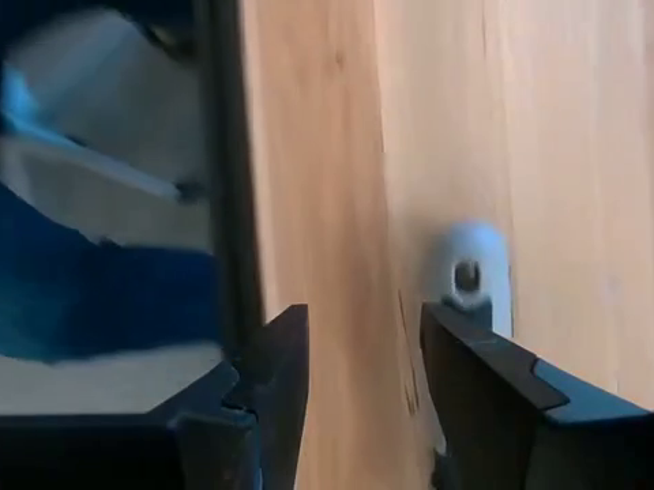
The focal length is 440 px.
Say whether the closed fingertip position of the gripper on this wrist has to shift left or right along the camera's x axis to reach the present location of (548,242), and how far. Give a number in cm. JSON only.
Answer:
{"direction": "right", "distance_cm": 6.8}

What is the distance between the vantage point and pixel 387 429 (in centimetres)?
17.3

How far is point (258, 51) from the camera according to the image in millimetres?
181

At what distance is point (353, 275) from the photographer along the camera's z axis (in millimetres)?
175

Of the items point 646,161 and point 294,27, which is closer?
point 646,161

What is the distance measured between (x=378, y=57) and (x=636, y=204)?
0.347 feet

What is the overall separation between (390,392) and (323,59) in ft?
0.441

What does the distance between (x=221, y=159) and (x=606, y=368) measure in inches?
6.52

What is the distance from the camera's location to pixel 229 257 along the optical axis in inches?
7.33

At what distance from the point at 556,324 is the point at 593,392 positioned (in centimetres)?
10.4

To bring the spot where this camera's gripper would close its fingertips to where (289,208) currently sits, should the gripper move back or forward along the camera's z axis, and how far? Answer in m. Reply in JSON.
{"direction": "forward", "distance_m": 0.071}

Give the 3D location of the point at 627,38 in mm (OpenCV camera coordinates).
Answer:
(101, -70, 147)

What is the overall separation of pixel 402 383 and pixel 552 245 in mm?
75

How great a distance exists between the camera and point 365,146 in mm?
172

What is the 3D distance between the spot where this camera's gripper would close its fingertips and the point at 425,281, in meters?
0.065

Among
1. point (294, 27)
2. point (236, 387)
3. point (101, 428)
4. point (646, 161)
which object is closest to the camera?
point (101, 428)

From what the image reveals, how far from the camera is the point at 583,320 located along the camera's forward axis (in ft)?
0.505

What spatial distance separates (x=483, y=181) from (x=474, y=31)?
5.5cm

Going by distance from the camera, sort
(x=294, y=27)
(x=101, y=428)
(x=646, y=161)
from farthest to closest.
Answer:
(x=294, y=27)
(x=646, y=161)
(x=101, y=428)

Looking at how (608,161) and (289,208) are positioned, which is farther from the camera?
(289,208)

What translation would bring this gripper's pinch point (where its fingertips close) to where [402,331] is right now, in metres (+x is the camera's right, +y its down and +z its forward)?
(0.019, 0.015, 0.062)

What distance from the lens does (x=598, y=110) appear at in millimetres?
150

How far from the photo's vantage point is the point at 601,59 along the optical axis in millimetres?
150

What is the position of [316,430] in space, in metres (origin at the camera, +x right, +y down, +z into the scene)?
(-0.004, 0.077, 0.181)

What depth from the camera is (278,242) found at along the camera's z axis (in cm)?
18.2

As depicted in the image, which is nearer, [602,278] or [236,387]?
[236,387]

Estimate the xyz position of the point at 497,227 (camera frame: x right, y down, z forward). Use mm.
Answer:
(62, -6, 160)
